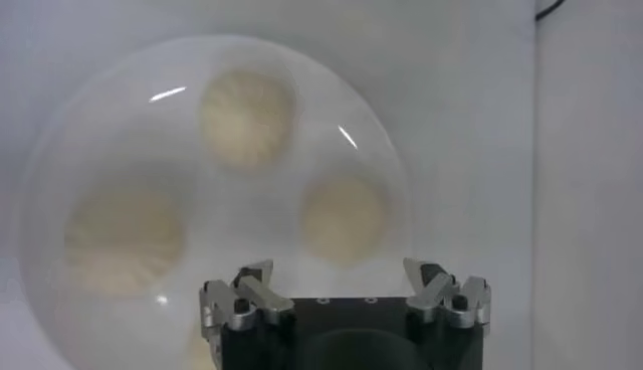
> Find the real distance, not the image one, between point (590, 217) and point (28, 127). Use centimetres. Number only.
51.9
> which is deeper point (28, 127) or point (252, 20)
point (252, 20)
> Checking: how far is point (145, 246) from point (252, 20) in centimetres? Number only.
21.4
> Along the viewing direction, how far away is point (230, 224) in centimetres? Number only.
28.2
> Which is the more faraway one, point (389, 312) or point (413, 112)?
point (413, 112)
> How far does point (145, 246) lie from the point of view of this shot in centimetres? Number only.
26.2
